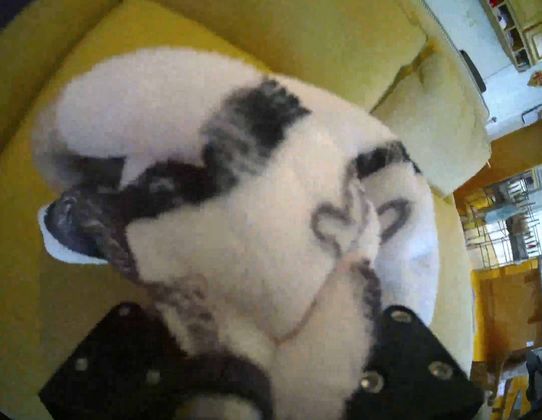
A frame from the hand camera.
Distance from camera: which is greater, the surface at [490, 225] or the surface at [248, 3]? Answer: surface at [490, 225]
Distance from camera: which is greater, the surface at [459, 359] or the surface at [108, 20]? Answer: surface at [459, 359]
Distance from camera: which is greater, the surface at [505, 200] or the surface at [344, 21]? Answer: surface at [505, 200]
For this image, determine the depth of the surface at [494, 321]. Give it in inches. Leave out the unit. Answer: 115.6
